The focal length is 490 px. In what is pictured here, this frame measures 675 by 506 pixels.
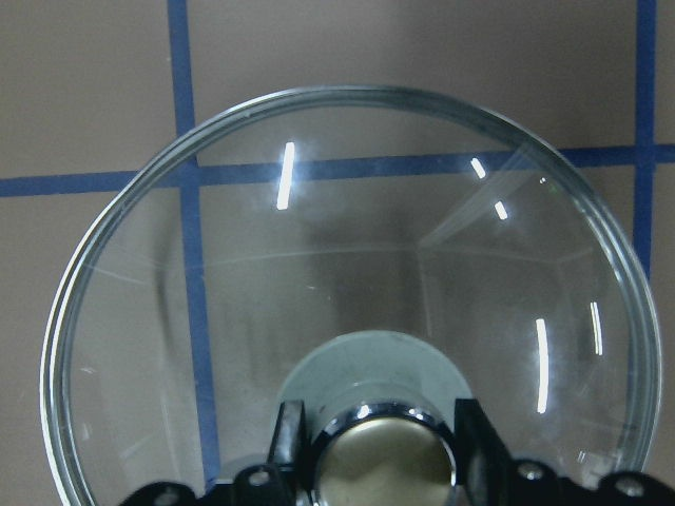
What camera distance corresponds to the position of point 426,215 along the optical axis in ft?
0.86

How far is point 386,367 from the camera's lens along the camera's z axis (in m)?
0.16

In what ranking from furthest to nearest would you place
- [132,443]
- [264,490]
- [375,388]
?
[132,443] > [375,388] > [264,490]

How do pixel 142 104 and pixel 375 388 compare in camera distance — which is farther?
pixel 142 104

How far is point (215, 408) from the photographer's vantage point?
27.6cm

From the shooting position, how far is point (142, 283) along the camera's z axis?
0.27 meters

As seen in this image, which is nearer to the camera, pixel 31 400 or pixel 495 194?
pixel 495 194

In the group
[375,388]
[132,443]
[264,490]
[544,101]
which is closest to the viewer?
[264,490]

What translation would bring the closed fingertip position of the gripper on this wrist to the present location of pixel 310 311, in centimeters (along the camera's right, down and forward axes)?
(-2.9, -2.6, 11.1)

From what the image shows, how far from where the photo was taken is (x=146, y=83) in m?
0.26

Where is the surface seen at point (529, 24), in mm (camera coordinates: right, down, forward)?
(98, -120, 253)

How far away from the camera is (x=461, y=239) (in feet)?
0.86

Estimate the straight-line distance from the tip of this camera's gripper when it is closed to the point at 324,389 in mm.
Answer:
22

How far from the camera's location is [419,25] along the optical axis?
0.25 m

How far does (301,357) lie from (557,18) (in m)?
0.23

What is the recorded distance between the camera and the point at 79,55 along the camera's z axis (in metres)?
0.26

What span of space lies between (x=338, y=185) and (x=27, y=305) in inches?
7.36

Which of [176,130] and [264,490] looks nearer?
[264,490]

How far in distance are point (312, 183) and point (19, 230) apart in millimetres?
165

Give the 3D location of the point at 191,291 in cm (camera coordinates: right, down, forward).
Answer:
(-8.2, 2.0, 26.9)

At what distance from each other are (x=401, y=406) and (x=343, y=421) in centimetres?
1.7

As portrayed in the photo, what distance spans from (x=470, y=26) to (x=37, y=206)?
252 mm

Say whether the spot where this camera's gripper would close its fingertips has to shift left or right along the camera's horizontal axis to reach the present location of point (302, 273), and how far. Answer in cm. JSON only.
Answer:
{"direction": "left", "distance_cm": 3.3}

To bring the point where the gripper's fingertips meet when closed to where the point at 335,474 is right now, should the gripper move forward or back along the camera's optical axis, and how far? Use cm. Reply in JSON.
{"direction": "back", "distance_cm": 2.0}

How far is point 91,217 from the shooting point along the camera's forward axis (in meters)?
0.27

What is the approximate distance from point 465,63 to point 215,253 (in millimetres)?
167

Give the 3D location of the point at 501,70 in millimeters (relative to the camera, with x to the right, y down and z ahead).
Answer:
(84, -97, 256)
